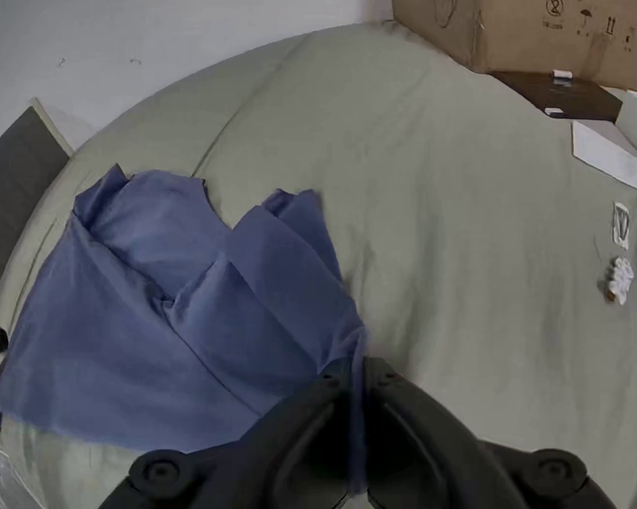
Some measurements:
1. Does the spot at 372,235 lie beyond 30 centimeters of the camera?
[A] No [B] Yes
A
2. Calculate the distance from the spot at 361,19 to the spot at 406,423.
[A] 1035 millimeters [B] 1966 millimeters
A
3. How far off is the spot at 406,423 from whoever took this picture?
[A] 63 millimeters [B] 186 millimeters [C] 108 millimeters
A
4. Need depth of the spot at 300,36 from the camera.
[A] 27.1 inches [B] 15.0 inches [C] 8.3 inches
A
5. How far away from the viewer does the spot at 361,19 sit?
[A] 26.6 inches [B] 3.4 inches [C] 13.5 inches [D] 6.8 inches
A
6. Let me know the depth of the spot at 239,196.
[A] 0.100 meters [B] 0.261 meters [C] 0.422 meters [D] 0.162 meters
B
